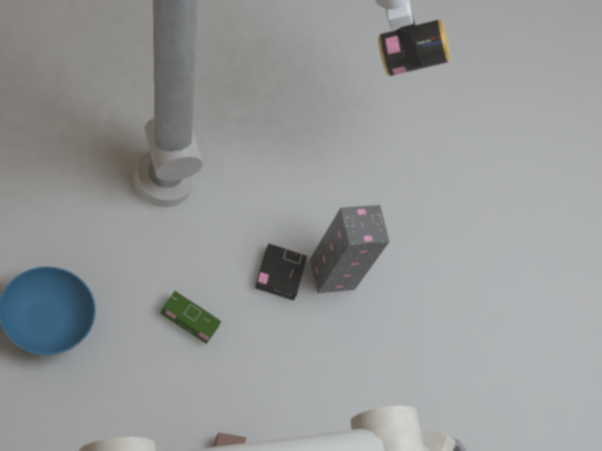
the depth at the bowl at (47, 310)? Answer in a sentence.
It's roughly 6.2 ft from the lens.
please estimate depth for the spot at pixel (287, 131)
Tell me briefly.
Estimated at 7.2 ft.
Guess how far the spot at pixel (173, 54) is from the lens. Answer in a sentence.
It's 5.4 ft away.
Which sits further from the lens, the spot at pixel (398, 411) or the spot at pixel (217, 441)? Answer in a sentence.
The spot at pixel (217, 441), it's more distant.
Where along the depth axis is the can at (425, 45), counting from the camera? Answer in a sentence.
The depth is 6.1 ft.
